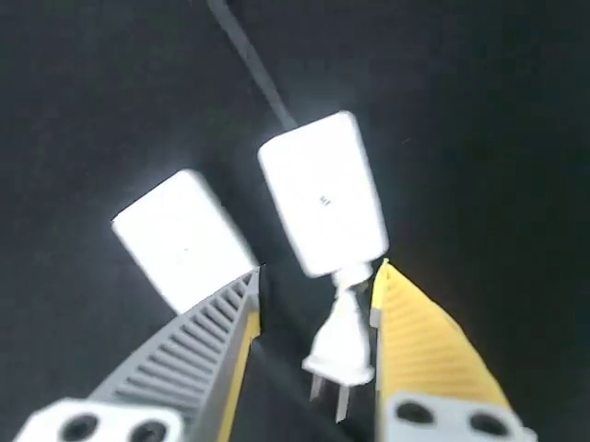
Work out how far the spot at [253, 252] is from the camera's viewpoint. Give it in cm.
roughly 16.0 cm
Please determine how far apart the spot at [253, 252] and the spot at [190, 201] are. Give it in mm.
roughly 35 mm
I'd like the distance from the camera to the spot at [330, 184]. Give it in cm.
roughly 13.9 cm
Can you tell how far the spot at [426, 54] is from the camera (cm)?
roughly 15.2 cm
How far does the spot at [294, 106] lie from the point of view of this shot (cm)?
roughly 15.3 cm
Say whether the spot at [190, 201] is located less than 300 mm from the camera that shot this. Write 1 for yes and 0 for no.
1
